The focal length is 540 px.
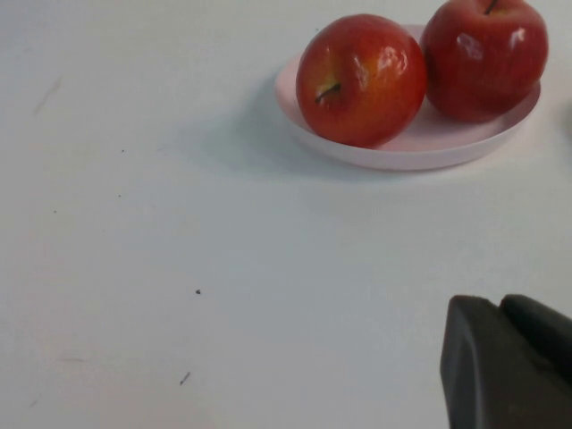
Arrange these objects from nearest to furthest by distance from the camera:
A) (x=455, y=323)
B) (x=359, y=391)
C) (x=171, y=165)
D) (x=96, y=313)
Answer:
(x=455, y=323) → (x=359, y=391) → (x=96, y=313) → (x=171, y=165)

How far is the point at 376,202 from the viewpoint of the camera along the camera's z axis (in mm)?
326

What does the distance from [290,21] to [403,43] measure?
24.7 cm

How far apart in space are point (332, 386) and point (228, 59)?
0.336 meters

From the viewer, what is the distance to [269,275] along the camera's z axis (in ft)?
0.955

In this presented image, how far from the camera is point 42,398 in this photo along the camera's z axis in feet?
0.820

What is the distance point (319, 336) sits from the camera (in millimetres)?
260

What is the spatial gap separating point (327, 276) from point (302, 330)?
0.037 m

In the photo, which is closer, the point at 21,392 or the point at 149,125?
the point at 21,392

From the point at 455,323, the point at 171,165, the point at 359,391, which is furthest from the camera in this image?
the point at 171,165

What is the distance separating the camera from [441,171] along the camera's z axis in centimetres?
34.2

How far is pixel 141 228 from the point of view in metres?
0.329

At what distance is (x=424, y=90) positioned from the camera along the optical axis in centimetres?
32.9

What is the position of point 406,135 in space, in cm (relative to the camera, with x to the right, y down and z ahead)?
(8.3, -5.8, 36.2)

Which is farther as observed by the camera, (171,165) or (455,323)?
(171,165)

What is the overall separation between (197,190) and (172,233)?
4.0 centimetres

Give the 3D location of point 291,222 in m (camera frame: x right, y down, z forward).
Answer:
(0.005, 0.000, 0.321)

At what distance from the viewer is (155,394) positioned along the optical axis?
0.806 ft

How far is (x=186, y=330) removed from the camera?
270mm

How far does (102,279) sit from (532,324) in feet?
0.825

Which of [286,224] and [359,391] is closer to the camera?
[359,391]

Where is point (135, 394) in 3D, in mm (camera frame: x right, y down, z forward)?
(-67, 79, 247)

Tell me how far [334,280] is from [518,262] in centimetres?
9.5
